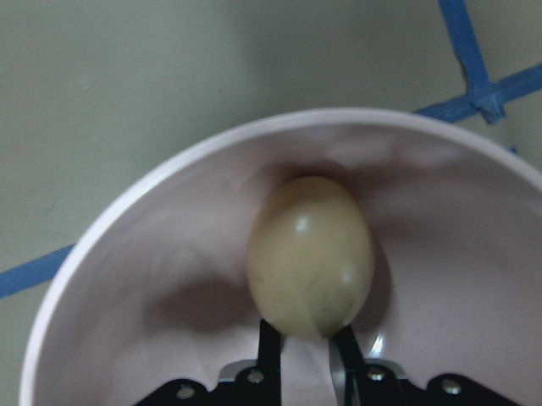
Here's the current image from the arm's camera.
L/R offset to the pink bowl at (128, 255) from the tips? 6.9 centimetres left.
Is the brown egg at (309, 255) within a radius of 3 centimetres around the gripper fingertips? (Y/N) N.
